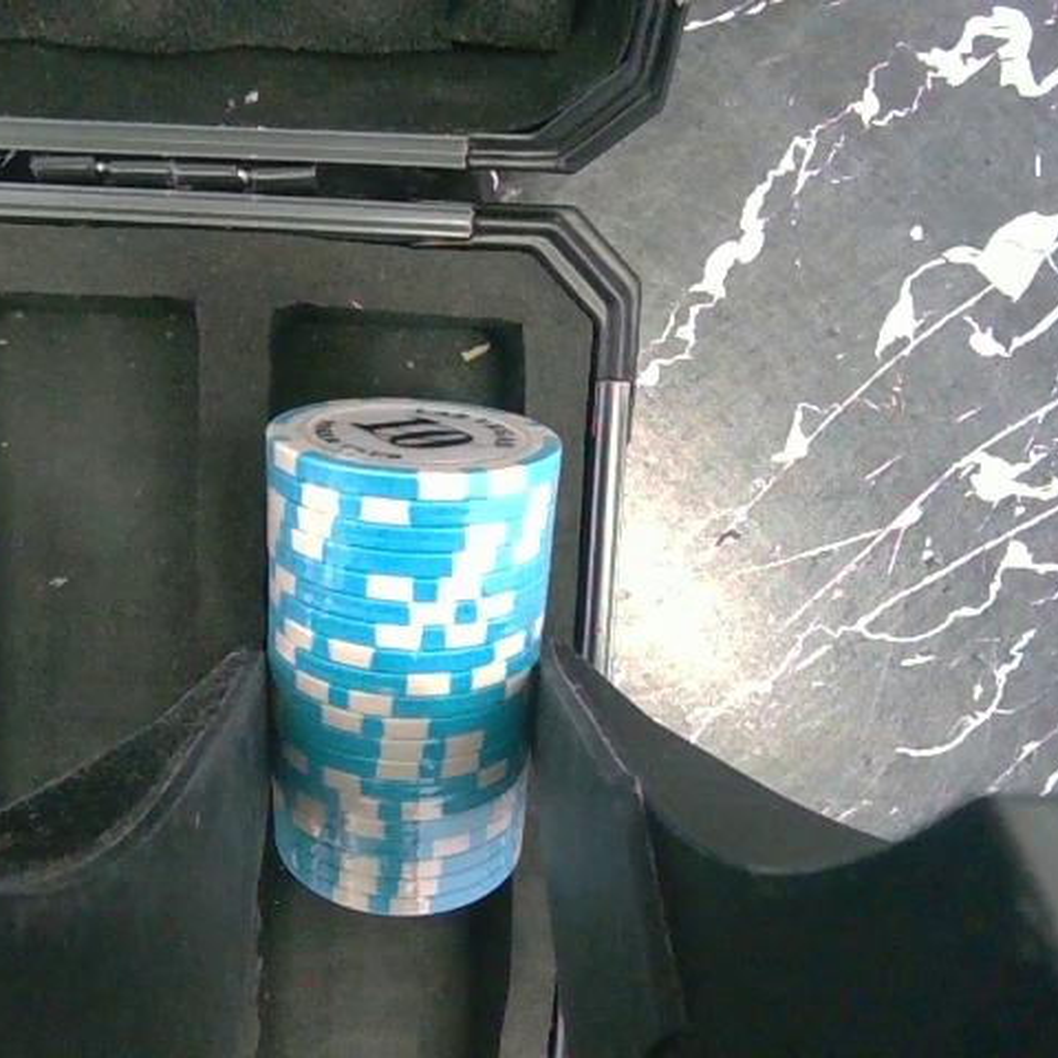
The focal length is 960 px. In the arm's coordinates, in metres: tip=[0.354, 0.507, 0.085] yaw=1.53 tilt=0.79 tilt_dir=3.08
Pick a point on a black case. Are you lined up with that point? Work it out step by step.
Black case: at (23, 340)
Going straight down, the gripper lands at: (406, 661)
Offset right in the picture ~ -0.066 m
Offset up in the picture ~ 0.052 m
Picture right, in the arm's axes = (cos(yaw), sin(yaw)) = (cos(1.53), sin(1.53)) = (0.041, 0.999)
Picture up, in the arm's axes = (-sin(yaw), cos(yaw)) = (-0.999, 0.041)
Move = offset right * picture right + offset up * picture up = -0.066 * (0.041, 0.999) + 0.052 * (-0.999, 0.041) = (-0.055, -0.064) m
New position = tip + move = (0.354, 0.507) + (-0.055, -0.064) = (0.299, 0.443) m
Length of the move = sqrt((-0.055)**2 + (-0.064)**2) = 0.084 m
Lined up (within 0.02 m)? 0.084 >= 0.02, so no
